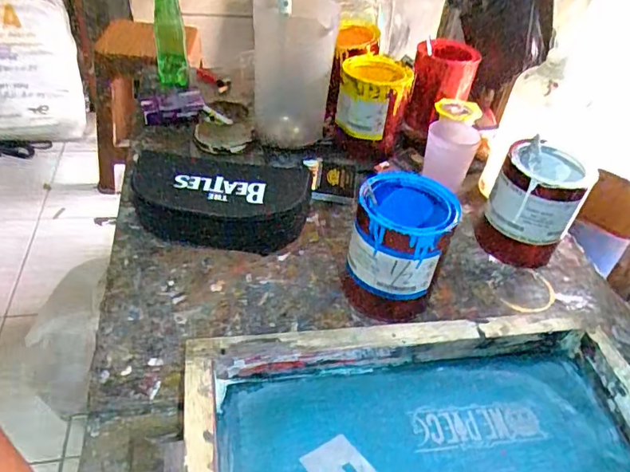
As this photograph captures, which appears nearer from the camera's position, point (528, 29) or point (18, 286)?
point (528, 29)

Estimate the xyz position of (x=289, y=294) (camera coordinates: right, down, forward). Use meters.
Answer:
(-0.031, 0.071, 0.620)

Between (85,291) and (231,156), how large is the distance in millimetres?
667

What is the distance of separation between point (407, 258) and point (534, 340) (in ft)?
0.574

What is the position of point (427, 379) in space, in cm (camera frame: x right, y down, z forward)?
(11.7, 15.0, 53.9)

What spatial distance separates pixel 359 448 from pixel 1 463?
0.958ft

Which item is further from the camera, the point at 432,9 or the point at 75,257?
the point at 432,9

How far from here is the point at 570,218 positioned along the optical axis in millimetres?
659

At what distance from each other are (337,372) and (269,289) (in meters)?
0.144

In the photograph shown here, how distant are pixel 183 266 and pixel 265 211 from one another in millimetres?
138

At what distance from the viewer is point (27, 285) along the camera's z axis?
55.89 inches

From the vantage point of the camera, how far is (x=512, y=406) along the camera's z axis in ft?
1.727

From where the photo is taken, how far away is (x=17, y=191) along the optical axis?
182.1 centimetres

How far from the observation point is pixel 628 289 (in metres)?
0.749

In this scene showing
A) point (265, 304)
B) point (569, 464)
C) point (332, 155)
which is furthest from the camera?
point (332, 155)

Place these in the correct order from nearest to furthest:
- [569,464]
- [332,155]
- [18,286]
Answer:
[569,464] < [332,155] < [18,286]

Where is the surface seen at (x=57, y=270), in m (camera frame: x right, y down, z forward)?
(-0.746, 0.100, 1.488)

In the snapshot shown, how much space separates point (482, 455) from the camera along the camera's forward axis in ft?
1.596

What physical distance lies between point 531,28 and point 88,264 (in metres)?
1.094

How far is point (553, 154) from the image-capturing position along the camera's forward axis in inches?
27.85

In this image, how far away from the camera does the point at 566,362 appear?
22.63 inches

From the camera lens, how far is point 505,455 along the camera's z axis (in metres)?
0.488

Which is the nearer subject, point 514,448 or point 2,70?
point 514,448
